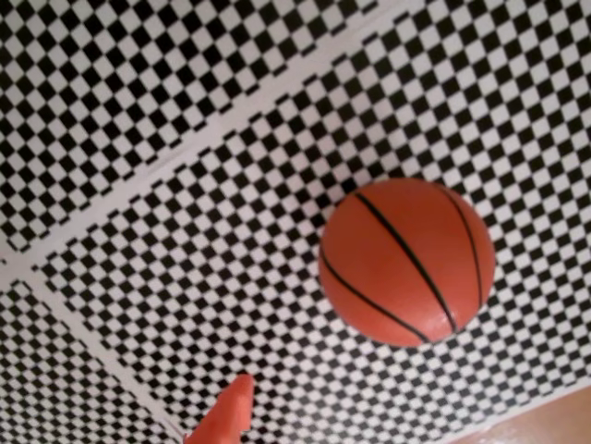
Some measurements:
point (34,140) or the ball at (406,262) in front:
The ball at (406,262).
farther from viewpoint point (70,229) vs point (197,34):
Point (70,229).
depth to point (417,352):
169 mm.
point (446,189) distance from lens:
108 mm.
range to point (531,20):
114 mm.
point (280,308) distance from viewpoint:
159 mm.
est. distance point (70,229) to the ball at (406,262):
139 mm.
